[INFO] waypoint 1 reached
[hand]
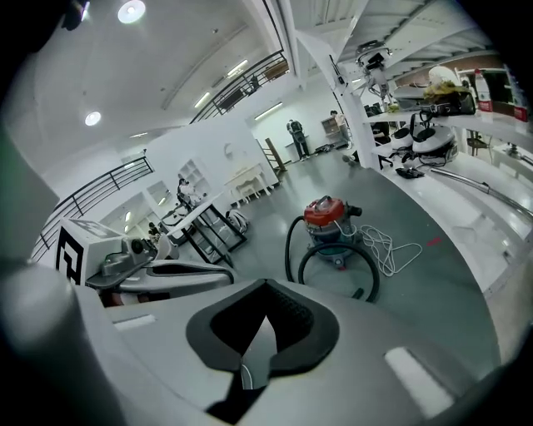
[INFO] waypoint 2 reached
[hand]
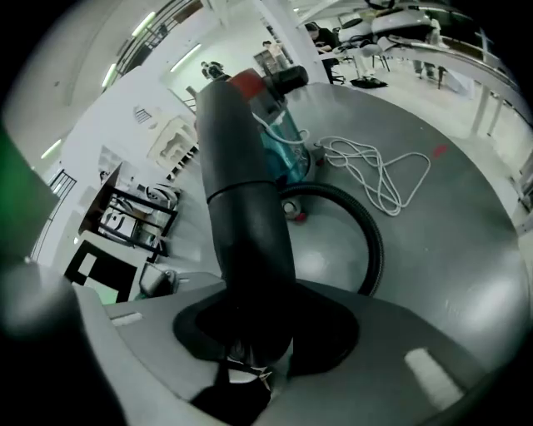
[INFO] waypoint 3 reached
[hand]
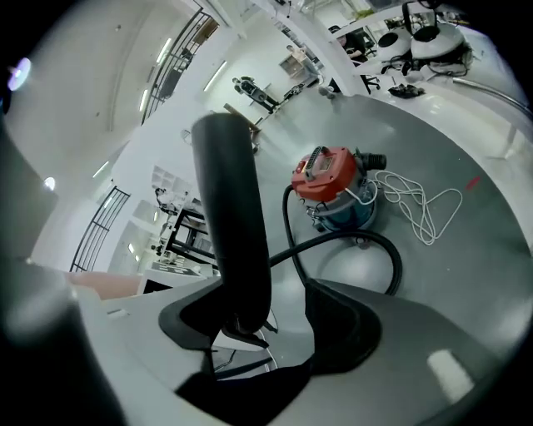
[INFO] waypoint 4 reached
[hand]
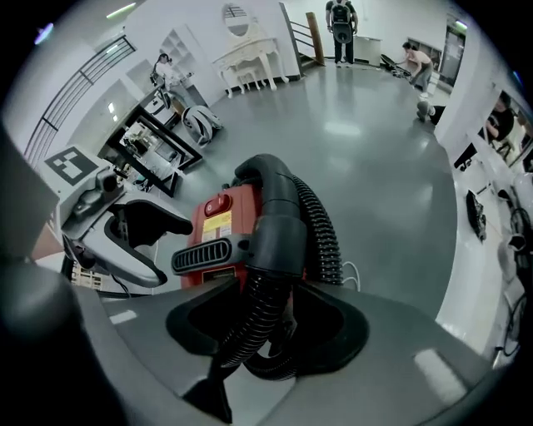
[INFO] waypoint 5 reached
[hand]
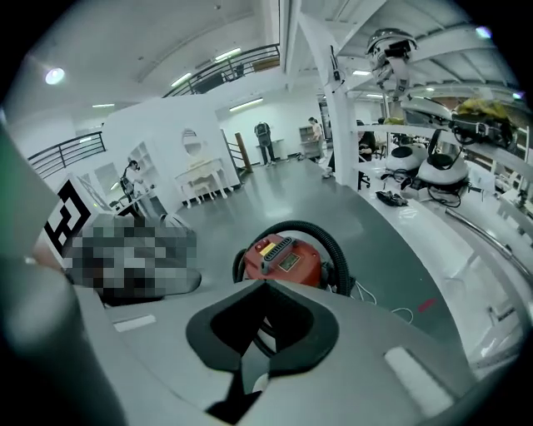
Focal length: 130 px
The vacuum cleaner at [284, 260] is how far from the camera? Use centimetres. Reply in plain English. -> Around 37 centimeters.
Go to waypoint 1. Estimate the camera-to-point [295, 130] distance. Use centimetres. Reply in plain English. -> About 407 centimeters.
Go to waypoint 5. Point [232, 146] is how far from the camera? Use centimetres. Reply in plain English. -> Approximately 377 centimeters.
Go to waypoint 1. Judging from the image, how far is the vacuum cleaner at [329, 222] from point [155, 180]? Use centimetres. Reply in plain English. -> Around 586 centimeters.
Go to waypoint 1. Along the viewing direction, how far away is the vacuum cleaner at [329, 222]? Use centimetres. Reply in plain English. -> Depth: 70 centimeters.
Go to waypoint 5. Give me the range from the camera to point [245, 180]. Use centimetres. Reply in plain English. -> I'd estimate 318 centimeters.
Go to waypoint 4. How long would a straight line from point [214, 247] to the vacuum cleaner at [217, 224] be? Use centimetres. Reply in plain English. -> Estimated: 7 centimeters.
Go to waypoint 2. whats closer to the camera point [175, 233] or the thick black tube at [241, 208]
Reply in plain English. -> The thick black tube at [241, 208] is nearer the lens.
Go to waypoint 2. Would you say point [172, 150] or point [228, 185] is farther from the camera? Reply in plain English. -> Point [172, 150] is deeper.
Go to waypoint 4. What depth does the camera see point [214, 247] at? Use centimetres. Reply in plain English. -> Point [214, 247] sits about 14 centimeters away.
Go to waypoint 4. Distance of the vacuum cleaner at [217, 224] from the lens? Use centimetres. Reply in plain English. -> Approximately 20 centimeters.
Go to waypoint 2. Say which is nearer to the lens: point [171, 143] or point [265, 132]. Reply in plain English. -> The closer one is point [265, 132].
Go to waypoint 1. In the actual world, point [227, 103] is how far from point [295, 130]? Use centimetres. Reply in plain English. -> Roughly 283 centimeters in a straight line.
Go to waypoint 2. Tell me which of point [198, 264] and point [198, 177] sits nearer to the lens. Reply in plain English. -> Point [198, 264] is nearer.
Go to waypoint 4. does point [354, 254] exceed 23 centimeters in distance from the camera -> Yes.
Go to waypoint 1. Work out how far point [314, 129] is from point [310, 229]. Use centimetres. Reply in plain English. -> ~520 centimeters
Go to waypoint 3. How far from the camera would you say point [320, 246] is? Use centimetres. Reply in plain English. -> Close to 73 centimeters.
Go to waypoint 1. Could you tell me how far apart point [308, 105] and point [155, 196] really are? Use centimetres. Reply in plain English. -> The distance is about 692 centimeters.
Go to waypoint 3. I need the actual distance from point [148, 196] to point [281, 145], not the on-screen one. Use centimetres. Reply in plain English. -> Around 432 centimeters, point to point.
